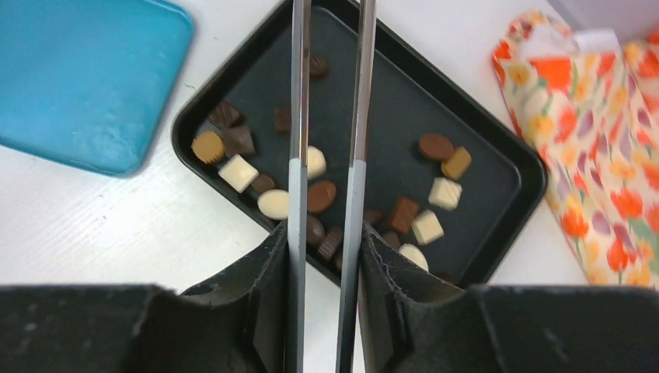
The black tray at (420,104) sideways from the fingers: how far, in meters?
0.104 m right.

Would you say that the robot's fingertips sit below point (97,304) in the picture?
No.

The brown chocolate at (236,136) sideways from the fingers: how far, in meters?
0.087 m left.

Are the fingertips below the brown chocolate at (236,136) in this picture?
Yes.

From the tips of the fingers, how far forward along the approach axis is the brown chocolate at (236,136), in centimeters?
16.2 cm.

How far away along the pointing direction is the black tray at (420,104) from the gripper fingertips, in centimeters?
22.5 cm.

